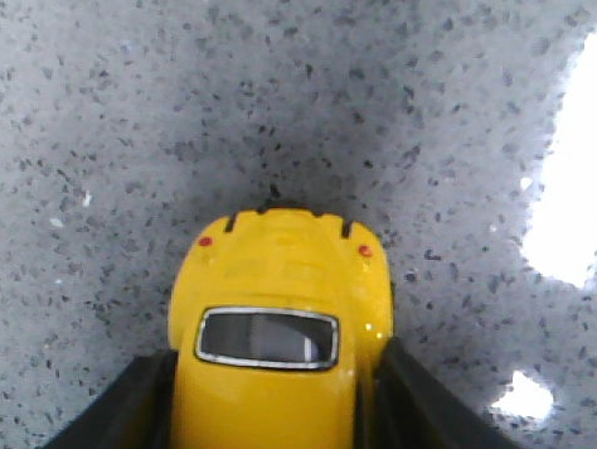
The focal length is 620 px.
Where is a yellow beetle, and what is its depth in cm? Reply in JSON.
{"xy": [280, 304], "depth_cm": 11.0}
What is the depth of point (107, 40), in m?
0.143
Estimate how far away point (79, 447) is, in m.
0.083
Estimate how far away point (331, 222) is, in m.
0.126
